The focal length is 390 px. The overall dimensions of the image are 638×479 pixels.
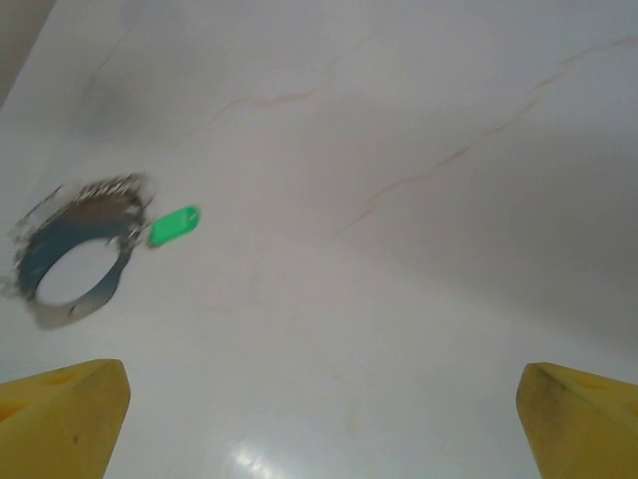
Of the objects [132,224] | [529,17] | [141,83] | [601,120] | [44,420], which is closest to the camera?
[44,420]

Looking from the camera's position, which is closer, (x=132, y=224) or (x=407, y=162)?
(x=407, y=162)

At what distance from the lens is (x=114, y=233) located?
34.0cm

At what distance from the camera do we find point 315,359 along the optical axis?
0.750 ft

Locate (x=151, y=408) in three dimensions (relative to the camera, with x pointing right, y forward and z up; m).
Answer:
(-0.116, 0.272, -0.118)

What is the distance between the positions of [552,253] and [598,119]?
74 millimetres

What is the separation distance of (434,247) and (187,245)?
0.182m

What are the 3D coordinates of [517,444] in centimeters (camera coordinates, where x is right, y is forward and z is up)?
(9.1, 17.5, -9.3)

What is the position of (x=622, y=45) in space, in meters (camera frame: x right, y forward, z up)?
(0.158, 0.201, 0.100)

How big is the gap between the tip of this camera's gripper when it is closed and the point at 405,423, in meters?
0.128

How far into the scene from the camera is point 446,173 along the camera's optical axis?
0.224m

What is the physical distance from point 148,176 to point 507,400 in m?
0.314

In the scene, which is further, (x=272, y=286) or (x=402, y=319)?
(x=272, y=286)

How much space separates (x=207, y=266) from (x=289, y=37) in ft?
0.625

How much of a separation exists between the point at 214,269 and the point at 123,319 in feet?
0.311

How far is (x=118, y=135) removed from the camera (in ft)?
1.242

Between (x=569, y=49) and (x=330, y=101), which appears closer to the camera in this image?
(x=569, y=49)

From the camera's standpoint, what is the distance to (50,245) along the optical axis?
379mm

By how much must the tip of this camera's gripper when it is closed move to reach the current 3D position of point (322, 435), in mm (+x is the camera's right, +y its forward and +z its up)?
(2, 121, -74)

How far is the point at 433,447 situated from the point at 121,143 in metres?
0.361

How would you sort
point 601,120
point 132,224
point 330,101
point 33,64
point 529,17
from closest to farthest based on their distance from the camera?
point 601,120
point 529,17
point 330,101
point 132,224
point 33,64

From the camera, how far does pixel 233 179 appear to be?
0.295 m

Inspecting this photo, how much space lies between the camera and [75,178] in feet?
1.285

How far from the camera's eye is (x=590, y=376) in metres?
0.082

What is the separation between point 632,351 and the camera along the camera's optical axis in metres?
0.167

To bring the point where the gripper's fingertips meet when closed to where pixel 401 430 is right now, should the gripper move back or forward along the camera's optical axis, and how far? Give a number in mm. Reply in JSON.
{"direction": "forward", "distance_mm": 104}

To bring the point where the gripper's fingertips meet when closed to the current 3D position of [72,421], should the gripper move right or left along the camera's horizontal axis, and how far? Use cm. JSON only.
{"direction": "left", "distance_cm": 4.9}
